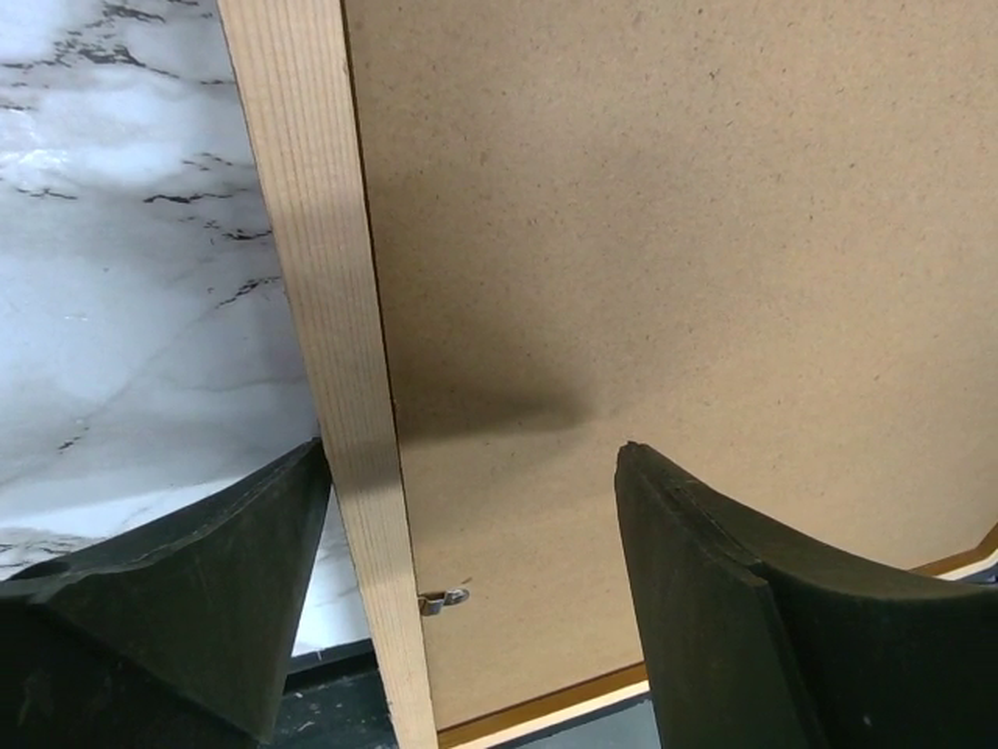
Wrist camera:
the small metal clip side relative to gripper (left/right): Left
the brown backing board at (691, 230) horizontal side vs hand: Right
